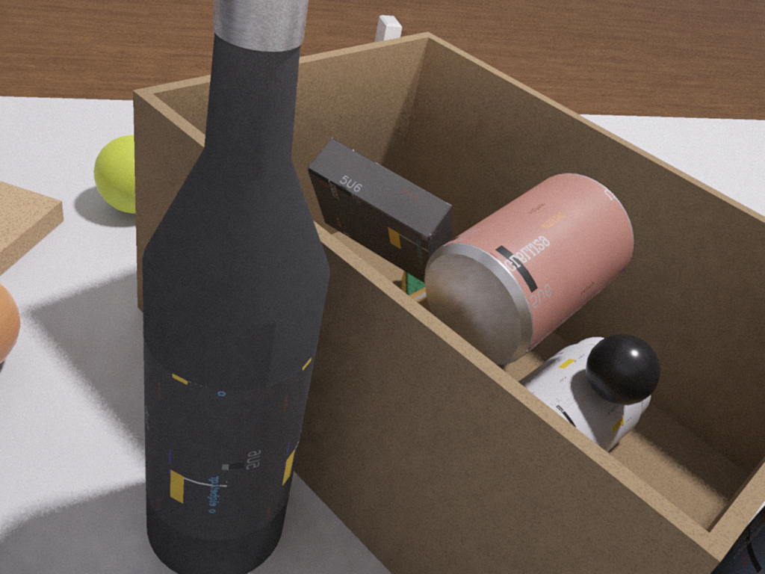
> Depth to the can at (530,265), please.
I'd estimate 0.388 m.
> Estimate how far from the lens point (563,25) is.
3.212 m from the camera.
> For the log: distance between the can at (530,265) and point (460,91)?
0.247 m or so.
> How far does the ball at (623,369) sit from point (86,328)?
roughly 0.354 m
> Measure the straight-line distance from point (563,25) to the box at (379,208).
Roughly 3.066 m.
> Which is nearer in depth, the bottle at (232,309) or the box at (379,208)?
That's the bottle.
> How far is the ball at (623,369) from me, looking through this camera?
0.432 m.
